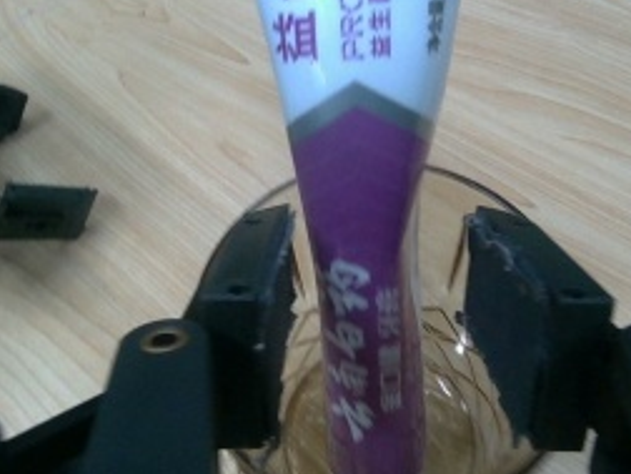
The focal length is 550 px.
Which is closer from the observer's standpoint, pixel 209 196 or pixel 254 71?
pixel 209 196

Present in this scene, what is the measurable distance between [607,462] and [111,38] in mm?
355

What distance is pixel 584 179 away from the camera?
24.9 cm

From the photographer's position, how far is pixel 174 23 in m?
0.35

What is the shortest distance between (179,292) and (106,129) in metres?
0.12

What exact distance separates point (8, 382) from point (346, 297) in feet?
0.60

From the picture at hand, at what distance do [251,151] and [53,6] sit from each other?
8.12 inches

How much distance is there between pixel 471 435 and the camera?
18.2cm

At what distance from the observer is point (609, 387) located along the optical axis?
0.07 m

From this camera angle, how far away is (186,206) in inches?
10.26

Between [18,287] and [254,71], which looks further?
[254,71]

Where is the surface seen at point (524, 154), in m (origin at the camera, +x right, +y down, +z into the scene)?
(0.101, -0.040, 0.260)

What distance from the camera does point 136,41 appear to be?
1.109ft

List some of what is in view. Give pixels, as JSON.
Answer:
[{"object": "clear glass cup", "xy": [499, 194]}]

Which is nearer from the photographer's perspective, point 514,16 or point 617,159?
point 617,159

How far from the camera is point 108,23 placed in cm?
35.2

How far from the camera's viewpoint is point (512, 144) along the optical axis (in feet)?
0.87

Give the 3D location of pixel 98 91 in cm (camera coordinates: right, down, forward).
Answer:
(-12.5, -8.4, 31.4)
